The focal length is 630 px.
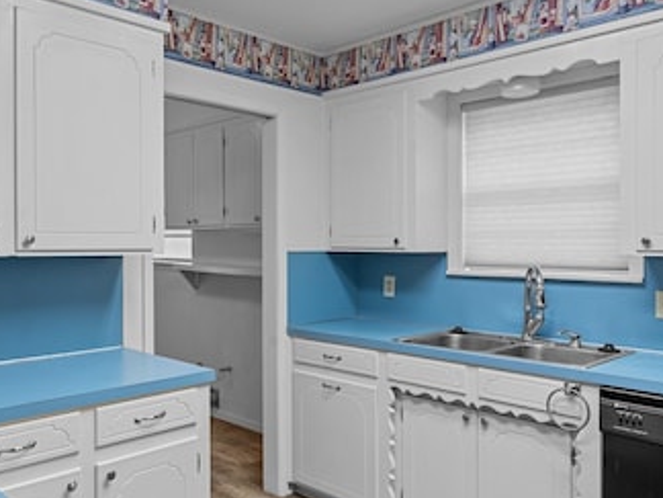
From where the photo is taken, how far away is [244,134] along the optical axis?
4.00 meters

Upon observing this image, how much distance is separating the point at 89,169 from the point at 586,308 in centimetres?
223

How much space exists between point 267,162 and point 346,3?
0.92 m

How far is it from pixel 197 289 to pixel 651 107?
3.43 m

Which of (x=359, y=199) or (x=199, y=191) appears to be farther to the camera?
(x=199, y=191)

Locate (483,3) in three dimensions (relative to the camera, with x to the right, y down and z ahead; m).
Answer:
(0.69, -1.14, 3.08)

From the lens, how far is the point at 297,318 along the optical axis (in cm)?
351

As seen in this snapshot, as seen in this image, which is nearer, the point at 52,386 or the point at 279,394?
the point at 52,386

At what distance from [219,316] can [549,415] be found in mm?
2852

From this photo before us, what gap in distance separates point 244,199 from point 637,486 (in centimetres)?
255

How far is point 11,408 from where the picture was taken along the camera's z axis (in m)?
1.62

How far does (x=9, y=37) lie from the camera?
193 centimetres

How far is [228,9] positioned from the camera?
9.81ft

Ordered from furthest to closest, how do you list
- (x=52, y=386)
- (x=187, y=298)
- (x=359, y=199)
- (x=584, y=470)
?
(x=187, y=298) → (x=359, y=199) → (x=584, y=470) → (x=52, y=386)

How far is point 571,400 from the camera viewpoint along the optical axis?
245cm

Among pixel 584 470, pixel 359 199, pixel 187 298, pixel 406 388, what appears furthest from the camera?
pixel 187 298

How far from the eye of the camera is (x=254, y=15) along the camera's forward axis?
10.1 ft

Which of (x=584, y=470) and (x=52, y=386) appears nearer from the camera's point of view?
(x=52, y=386)

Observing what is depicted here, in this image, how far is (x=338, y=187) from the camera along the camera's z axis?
11.8ft

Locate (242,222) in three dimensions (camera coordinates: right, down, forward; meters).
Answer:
(-0.57, -0.17, 3.93)

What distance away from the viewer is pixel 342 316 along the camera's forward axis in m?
3.78

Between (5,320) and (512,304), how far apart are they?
232 cm

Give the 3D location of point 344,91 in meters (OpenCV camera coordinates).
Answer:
(0.06, -0.88, 3.57)
